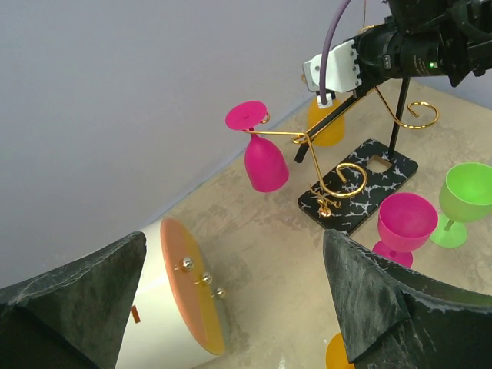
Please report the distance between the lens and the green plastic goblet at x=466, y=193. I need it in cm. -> ~52.5cm
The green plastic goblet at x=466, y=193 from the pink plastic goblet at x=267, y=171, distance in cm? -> ~35.6cm
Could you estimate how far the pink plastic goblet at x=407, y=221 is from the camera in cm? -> ~51.4cm
